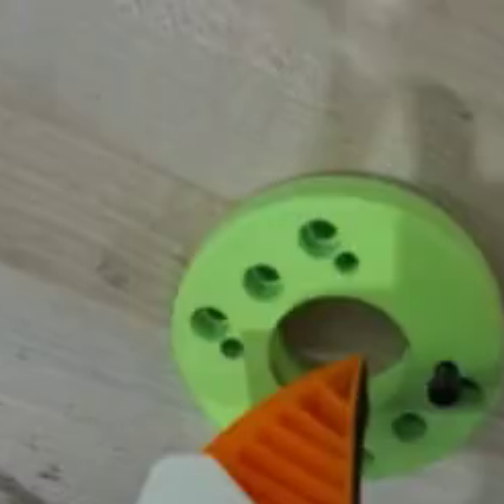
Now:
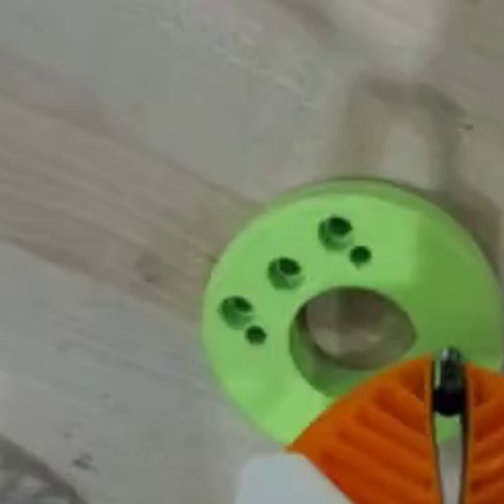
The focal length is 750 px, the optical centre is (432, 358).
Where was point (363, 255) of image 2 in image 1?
[350, 261]
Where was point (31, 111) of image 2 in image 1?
out of view
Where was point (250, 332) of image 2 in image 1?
[226, 345]
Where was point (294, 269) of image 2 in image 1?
[273, 277]
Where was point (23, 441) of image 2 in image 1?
out of view
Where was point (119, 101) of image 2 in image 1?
[72, 86]
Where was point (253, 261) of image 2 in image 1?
[227, 267]
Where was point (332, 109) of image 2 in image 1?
[314, 95]
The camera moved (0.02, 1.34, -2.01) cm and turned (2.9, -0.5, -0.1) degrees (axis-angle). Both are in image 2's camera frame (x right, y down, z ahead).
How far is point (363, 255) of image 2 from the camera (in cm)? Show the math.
Same point in image 1: (350, 261)
Lens distortion: small
With the camera's turn undone = (350, 261) rotated by (-2.9, 0.5, 0.1) degrees = (357, 299)
Disparity in y = 299 − 255 = 44 px
Pixels from centre = 299 − 358 = -59 px
Depth = (focal length × move down − pixels from centre × move ahead) / disparity = (750 × 1.34 − (-59) × (-2.01)) / 44 = (1005 − 118.59) / 44 = 886.41 / 44 = 20.1 cm
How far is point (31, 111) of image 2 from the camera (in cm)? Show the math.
Same point in image 1: out of view, so can't triangulate
Depth ≈ 20.5 cm
